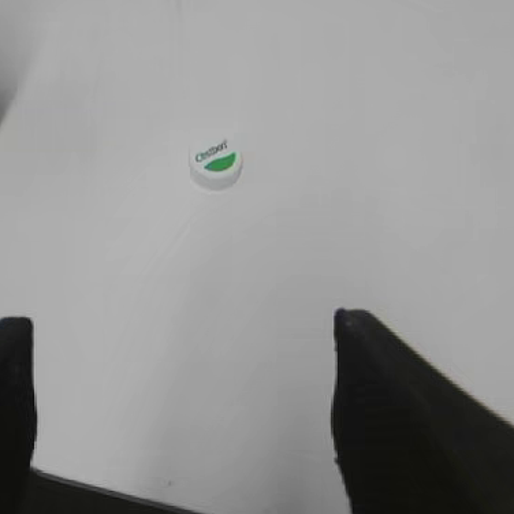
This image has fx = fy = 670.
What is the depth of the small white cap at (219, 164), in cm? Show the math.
Physical size ≈ 3.0 cm
Edges: (190, 164), (242, 164)
Size in the image = 242 - 190 = 52 px
Distance from the camera = focal length × physical size / size in the image = 670 × 3.0 / 52 = 38.7 cm
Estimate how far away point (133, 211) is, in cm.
37.6
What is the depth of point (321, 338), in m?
0.346
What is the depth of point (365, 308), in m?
0.357
